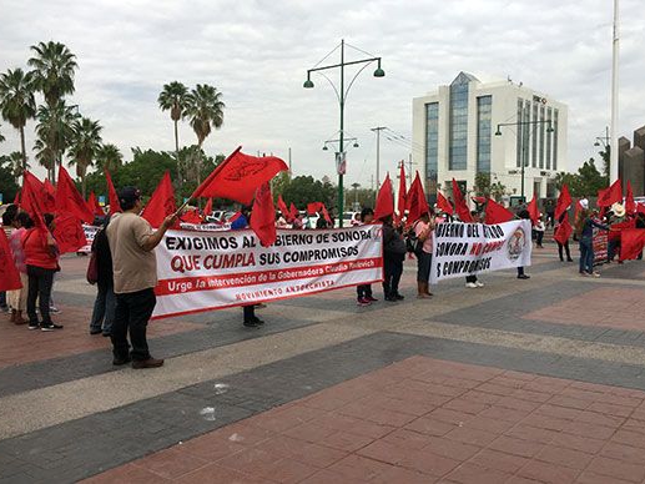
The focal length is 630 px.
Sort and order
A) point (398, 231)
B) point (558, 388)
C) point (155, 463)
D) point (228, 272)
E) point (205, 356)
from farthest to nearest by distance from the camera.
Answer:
point (398, 231) > point (228, 272) > point (205, 356) > point (558, 388) > point (155, 463)

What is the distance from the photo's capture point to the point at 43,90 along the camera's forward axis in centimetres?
4227

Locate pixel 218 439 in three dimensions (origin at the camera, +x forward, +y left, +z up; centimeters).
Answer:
(442, 73, -140)

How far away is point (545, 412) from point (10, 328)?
7.15 m

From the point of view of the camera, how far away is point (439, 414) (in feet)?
16.2

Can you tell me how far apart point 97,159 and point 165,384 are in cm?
5763

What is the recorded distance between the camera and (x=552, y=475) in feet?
12.5

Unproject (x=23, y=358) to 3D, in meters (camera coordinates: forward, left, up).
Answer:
(6.88, 3.29, -1.28)

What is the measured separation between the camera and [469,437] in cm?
446

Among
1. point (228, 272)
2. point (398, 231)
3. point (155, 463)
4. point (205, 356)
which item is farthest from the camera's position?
point (398, 231)

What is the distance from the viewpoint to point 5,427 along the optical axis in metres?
4.67

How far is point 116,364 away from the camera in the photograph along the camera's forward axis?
21.1 ft

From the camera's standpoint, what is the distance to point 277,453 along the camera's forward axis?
418 cm

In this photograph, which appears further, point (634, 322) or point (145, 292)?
point (634, 322)

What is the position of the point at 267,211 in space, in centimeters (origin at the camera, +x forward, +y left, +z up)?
(853, 75, 42)

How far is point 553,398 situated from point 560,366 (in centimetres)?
120

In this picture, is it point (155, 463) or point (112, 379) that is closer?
point (155, 463)

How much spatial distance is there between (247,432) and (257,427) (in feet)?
0.39

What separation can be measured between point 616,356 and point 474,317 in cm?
258

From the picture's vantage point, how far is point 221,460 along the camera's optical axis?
4054 mm

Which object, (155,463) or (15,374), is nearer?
(155,463)

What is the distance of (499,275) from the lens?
1516cm

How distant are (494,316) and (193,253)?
455 centimetres
